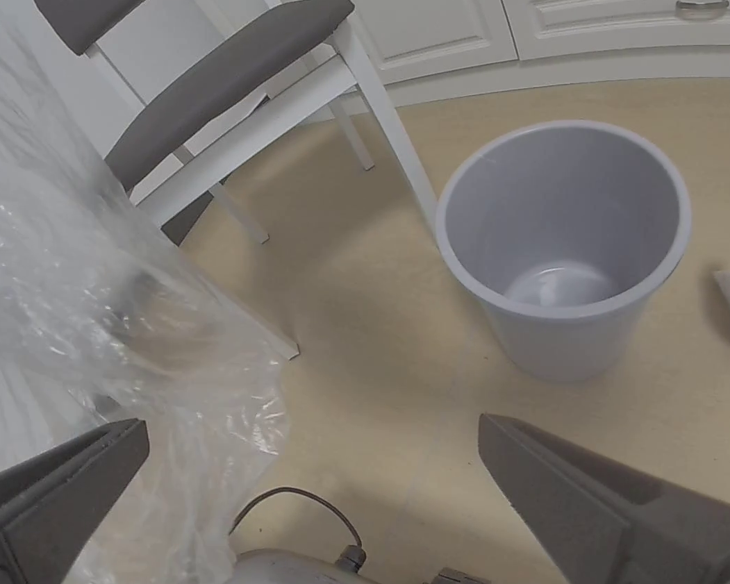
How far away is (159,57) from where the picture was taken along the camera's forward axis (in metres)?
0.916

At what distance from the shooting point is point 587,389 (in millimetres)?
419

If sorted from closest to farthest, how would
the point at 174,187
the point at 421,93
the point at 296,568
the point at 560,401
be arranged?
the point at 296,568 < the point at 174,187 < the point at 560,401 < the point at 421,93

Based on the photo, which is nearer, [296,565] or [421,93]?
[296,565]

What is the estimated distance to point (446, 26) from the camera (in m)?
0.673

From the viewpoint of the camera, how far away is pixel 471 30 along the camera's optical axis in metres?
0.662

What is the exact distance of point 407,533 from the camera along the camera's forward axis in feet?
1.377

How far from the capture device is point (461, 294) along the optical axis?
574 mm

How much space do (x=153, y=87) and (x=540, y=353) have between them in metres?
1.266

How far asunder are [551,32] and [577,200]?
0.480 m

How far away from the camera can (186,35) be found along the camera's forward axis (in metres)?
0.968

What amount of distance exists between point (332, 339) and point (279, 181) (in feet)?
1.983

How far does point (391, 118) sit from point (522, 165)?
0.534 feet

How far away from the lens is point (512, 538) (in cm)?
36.8

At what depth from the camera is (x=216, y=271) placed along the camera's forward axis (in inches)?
36.58

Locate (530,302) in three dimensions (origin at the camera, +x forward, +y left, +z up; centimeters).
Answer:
(51.1, -24.0, -1.8)

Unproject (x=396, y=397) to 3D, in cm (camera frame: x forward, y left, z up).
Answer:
(52.9, -4.9, -15.4)

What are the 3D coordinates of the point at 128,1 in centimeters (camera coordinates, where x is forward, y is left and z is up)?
(41.2, 39.7, 49.6)

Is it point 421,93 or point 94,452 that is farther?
point 421,93

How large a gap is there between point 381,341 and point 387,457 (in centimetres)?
18.1

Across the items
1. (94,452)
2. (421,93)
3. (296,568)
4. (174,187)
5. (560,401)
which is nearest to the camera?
(94,452)

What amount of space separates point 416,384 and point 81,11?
0.839 m

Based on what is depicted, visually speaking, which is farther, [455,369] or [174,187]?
[455,369]
